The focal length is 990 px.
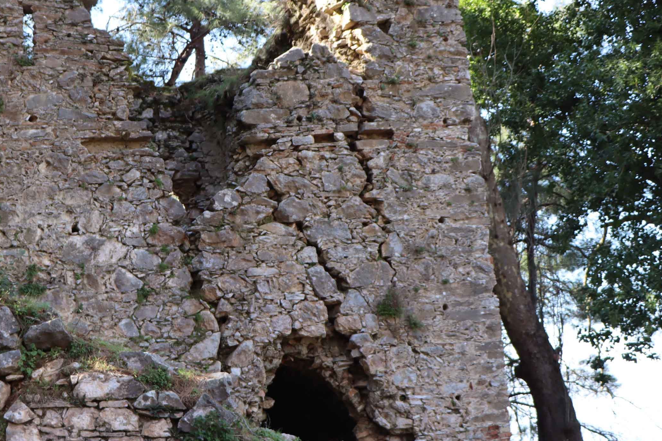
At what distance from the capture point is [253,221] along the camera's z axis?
9455 mm

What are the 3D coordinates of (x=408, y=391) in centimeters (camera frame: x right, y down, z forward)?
(72, 161, 954)

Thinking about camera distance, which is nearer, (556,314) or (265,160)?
(265,160)

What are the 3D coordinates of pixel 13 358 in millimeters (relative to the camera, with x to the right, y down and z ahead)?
(-2087, 910, 6371)

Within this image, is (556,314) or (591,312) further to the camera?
(556,314)

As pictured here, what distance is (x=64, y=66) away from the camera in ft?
31.5

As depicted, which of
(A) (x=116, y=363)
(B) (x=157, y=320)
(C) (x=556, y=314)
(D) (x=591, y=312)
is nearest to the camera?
(A) (x=116, y=363)

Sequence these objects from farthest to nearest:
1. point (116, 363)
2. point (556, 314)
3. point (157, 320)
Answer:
point (556, 314) → point (157, 320) → point (116, 363)

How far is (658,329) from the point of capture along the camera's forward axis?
517 inches

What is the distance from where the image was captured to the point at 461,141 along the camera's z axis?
10.2m

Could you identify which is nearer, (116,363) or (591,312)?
(116,363)

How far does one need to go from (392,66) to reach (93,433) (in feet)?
17.7

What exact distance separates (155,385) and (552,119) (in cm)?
899

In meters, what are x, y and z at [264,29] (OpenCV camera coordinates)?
(-1.12, -3.20, 16.55)

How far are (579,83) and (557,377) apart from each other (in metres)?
3.87

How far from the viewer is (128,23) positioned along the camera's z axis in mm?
16108

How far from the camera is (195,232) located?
30.9ft

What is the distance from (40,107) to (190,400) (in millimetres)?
4088

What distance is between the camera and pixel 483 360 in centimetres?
978

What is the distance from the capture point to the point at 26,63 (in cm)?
949

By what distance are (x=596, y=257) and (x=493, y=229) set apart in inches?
55.1

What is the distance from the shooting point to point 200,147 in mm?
10812

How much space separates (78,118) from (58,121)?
0.19 metres
